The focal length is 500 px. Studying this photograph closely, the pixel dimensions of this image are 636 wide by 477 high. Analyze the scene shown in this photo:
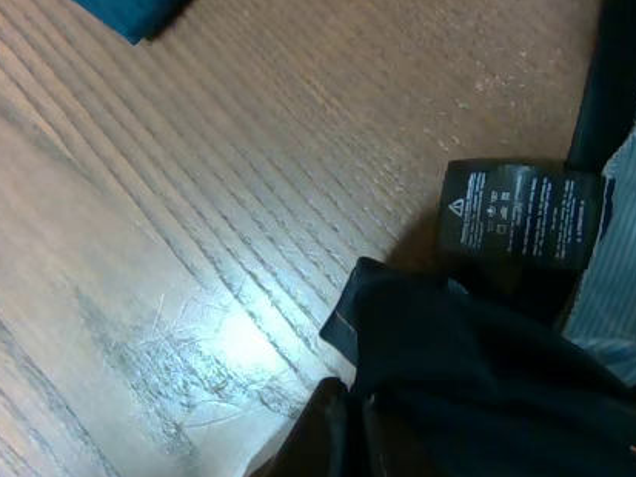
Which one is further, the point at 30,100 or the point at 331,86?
the point at 30,100

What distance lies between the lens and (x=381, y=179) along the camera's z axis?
169mm

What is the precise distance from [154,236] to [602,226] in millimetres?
150

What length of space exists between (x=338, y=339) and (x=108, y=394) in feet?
0.293

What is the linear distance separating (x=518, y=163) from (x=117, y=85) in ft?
0.472

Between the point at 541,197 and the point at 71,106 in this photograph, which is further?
the point at 71,106

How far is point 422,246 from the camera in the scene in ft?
0.548

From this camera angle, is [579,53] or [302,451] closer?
[302,451]

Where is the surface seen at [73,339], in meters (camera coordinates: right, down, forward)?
(-0.091, 0.037, 0.193)

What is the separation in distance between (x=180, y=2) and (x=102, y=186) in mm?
72

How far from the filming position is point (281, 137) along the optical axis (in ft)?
0.573

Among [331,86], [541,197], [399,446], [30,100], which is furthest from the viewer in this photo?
[30,100]

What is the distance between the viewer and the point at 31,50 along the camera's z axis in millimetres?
191

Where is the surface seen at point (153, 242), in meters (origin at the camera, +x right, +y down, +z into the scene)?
(-0.059, 0.001, 0.185)

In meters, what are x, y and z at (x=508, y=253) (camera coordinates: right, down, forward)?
(0.059, 0.005, 0.151)

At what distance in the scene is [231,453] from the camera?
0.183 m

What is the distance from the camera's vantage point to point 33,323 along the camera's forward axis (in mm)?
196

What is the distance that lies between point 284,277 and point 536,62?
0.111 m

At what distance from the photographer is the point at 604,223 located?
0.472ft

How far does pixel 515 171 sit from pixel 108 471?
0.180m

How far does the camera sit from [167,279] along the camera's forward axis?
0.185m

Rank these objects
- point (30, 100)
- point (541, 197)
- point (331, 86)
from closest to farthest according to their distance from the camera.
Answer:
point (541, 197) → point (331, 86) → point (30, 100)

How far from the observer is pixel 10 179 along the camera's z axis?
195 mm
